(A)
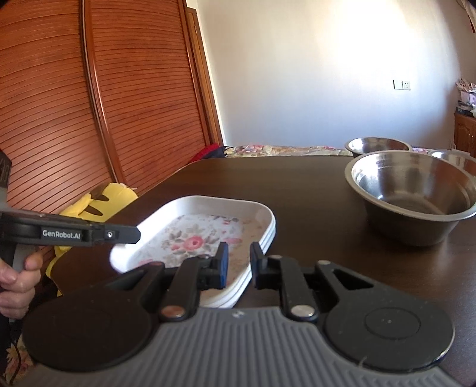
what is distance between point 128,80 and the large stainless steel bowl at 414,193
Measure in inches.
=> 44 inches
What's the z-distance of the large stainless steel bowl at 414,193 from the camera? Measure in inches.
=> 9 inches
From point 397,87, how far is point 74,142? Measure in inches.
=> 91 inches
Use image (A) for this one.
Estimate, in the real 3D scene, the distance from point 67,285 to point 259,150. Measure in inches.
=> 55 inches
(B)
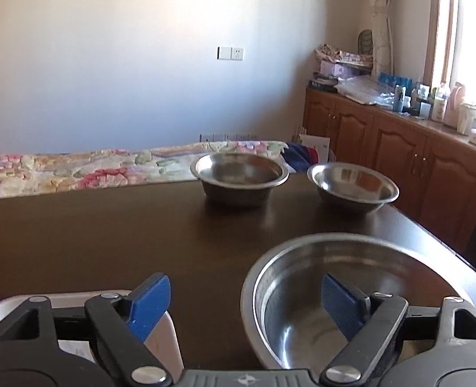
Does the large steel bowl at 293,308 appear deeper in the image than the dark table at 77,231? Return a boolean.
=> False
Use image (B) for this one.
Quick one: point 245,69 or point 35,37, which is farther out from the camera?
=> Point 245,69
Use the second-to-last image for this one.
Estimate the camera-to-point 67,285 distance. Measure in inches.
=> 8 inches
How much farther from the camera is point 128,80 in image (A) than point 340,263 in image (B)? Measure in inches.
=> 22 inches
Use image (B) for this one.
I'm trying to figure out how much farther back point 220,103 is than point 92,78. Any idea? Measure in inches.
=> 13 inches
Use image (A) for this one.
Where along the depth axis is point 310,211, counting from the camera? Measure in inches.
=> 11 inches
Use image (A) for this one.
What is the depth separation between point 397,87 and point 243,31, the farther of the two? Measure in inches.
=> 15 inches
